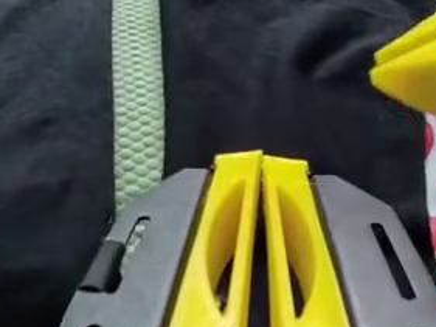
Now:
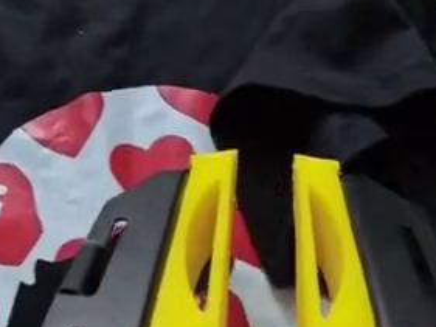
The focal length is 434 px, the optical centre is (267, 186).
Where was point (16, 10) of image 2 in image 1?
[401, 1]
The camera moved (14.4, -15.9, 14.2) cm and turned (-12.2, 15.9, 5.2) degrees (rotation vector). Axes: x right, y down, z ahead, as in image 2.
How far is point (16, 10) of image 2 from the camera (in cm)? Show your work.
Match in image 1: (401, 1)
Lens distortion: too large to triangulate
Depth by eye ≈ 20.7 cm
